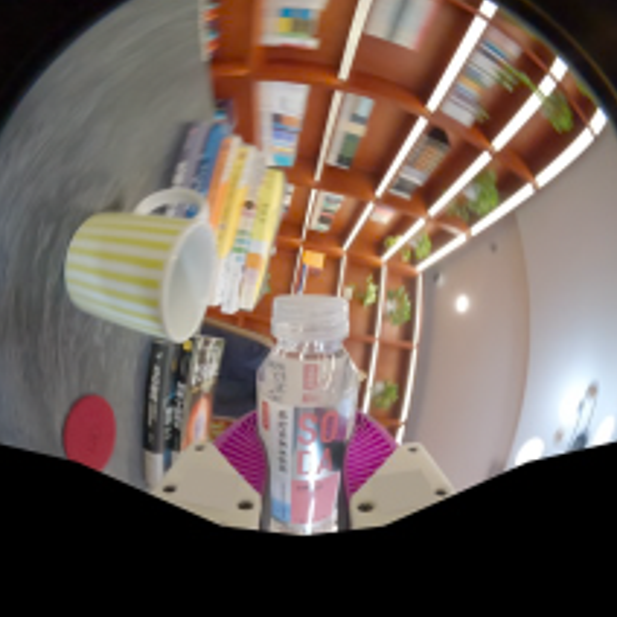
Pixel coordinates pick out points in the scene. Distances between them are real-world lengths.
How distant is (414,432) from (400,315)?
1.218 m

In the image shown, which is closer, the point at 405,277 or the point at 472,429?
the point at 472,429

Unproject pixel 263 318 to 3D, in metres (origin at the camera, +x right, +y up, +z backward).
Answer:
(-0.421, -0.095, -2.350)

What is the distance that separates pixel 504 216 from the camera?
5.089 ft

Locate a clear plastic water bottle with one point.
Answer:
(307,397)

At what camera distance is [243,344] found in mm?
958

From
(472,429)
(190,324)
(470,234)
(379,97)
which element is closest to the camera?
(190,324)

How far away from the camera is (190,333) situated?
16.5 cm

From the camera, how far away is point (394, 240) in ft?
7.053

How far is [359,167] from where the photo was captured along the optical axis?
165.3 centimetres

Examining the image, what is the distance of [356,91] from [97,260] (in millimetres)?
1288

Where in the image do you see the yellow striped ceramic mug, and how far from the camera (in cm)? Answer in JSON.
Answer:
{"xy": [141, 269], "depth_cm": 11.0}

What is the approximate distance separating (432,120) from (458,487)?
2.483 meters

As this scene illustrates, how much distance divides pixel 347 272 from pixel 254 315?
106.0 centimetres

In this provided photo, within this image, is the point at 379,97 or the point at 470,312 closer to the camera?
the point at 379,97

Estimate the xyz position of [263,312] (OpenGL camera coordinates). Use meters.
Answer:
(-0.440, -0.043, -2.461)

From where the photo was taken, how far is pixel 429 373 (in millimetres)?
2288

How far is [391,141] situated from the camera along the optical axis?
132.0 cm

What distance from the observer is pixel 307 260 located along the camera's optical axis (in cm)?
247.4
